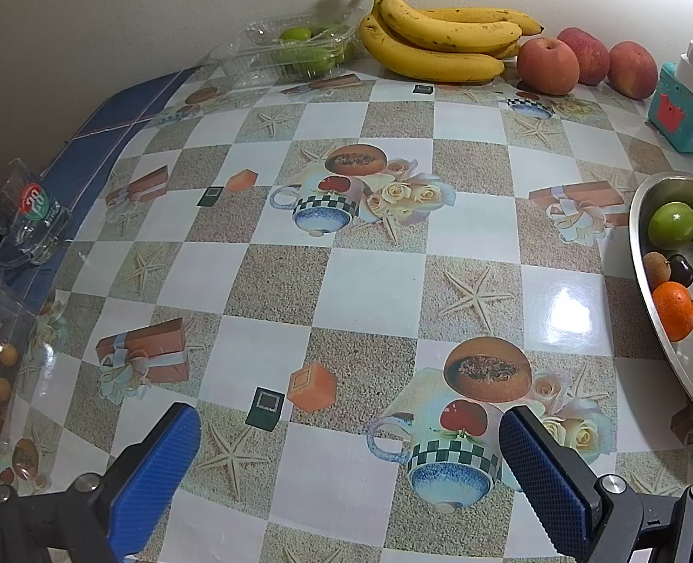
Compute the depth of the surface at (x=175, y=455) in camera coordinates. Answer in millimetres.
86 millimetres
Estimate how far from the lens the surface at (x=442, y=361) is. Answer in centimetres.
20.0 centimetres
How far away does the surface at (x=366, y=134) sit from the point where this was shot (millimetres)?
310 millimetres
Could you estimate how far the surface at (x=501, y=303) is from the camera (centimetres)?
21.2 centimetres
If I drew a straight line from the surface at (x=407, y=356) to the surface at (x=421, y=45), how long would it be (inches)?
13.0 inches
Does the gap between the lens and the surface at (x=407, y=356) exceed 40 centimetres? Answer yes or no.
no
